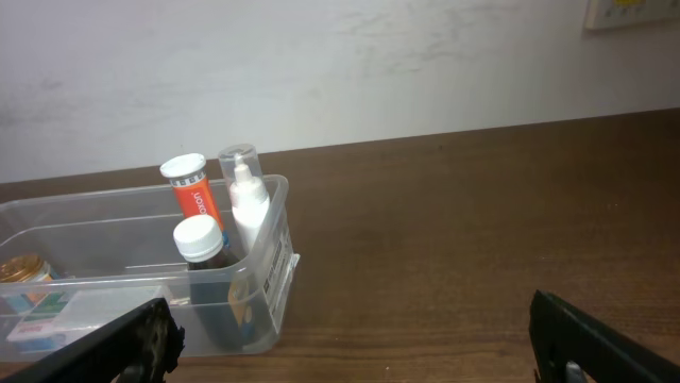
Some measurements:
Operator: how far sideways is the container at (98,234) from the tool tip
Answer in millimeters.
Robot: 266 millimeters to the left
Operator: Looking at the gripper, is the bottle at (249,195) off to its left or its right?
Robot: Left
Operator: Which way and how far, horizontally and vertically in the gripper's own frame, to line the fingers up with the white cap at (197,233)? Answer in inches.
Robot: 3.8 inches to the left and 2.1 inches down
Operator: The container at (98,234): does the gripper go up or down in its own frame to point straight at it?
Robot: Down
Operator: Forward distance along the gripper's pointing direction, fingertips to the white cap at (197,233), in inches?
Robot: 5.0 inches
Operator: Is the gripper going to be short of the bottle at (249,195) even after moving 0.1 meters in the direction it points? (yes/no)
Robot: Yes
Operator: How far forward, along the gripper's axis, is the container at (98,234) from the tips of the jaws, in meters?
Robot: 0.250 meters
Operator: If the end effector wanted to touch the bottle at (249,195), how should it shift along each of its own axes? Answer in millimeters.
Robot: 71 millimeters to the left, 47 millimeters down and 177 millimeters forward
